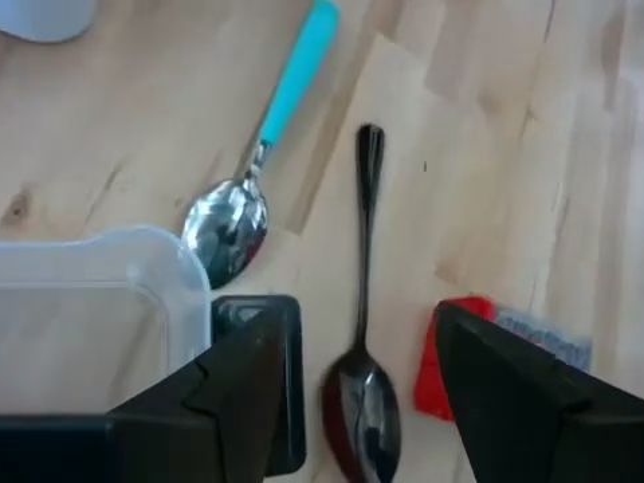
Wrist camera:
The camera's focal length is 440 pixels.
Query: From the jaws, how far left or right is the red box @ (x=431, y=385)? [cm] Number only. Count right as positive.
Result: 4.8
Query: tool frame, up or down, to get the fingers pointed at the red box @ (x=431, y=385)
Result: down
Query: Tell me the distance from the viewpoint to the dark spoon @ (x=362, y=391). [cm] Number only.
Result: 21.5
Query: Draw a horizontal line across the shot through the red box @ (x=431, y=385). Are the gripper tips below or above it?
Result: Above.
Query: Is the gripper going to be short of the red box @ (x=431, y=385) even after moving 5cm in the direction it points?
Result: Yes.
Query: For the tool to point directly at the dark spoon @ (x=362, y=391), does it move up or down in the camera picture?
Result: down
